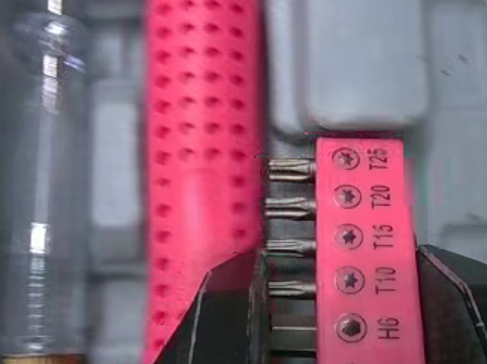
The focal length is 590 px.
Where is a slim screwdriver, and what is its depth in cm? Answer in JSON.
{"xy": [203, 6], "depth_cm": 10.0}
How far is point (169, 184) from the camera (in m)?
0.10
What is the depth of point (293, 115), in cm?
10.3
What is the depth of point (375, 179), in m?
0.10
